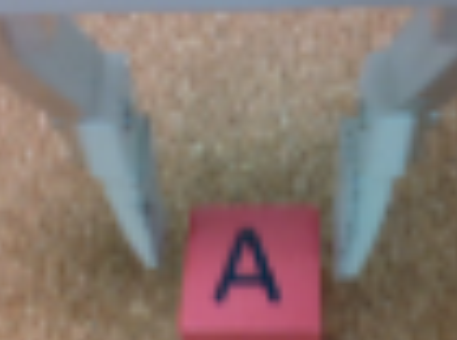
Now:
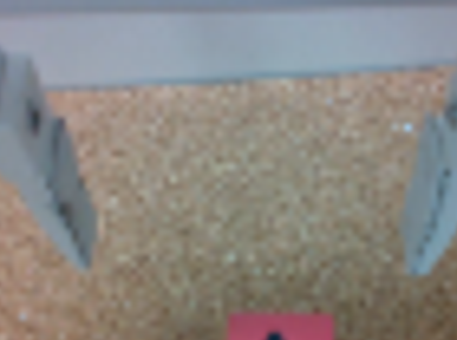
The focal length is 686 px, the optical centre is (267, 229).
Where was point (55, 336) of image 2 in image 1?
out of view
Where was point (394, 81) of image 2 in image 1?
out of view
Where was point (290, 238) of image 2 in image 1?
[267, 125]
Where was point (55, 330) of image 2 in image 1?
out of view
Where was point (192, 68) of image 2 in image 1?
out of view
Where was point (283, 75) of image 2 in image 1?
out of view
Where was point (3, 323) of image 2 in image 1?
out of view
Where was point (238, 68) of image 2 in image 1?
out of view
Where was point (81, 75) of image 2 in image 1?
out of view
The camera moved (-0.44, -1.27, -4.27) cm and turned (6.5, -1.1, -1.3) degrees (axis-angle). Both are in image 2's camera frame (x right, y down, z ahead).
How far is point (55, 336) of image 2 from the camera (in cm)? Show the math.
Same point in image 1: out of view, so can't triangulate
Estimated depth ≈ 26.3 cm
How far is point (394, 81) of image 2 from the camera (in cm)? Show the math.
Same point in image 1: out of view, so can't triangulate
Estimated depth ≈ 32.8 cm
